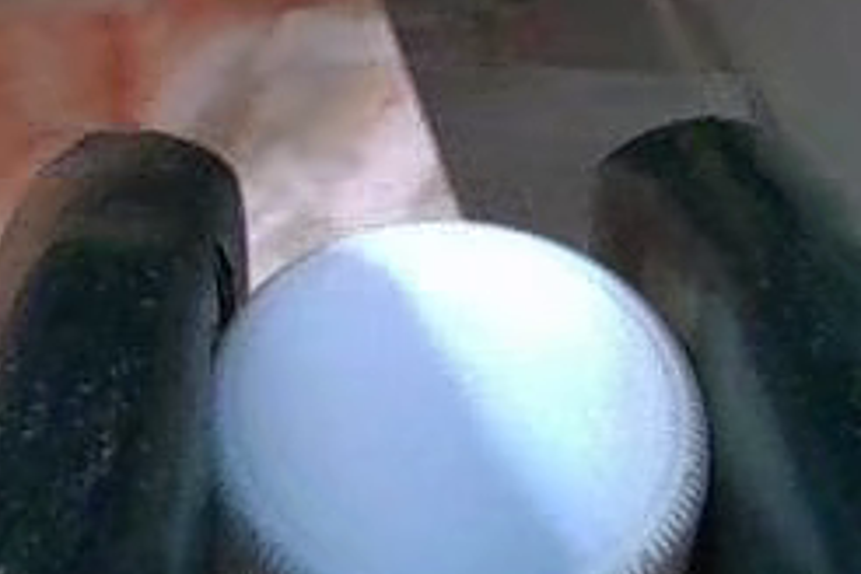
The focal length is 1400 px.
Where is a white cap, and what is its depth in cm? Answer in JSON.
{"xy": [460, 421], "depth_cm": 7.5}
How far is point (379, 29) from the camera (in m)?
0.283
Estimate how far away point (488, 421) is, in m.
0.075
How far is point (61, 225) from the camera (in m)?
0.083
